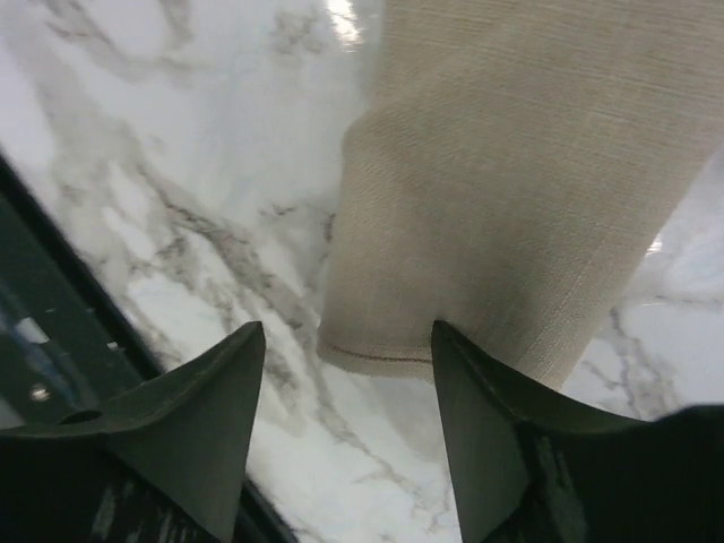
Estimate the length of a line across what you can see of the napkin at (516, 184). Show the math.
Real span ≈ 9.7 cm
Edges: (344, 171), (682, 197)
Apparent span = √((682 − 344)² + (197 − 171)²) = 339 px
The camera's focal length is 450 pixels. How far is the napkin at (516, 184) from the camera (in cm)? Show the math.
Distance from the camera = focal length × real span ÷ apparent span = 450 × 9.7 ÷ 339 = 12.9 cm
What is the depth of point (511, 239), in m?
0.136
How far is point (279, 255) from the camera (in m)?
0.169
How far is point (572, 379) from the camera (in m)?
0.160
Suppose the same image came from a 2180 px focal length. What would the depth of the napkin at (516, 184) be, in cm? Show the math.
Distance from the camera = focal length × real span ÷ apparent span = 2180 × 9.7 ÷ 339 = 62.4 cm
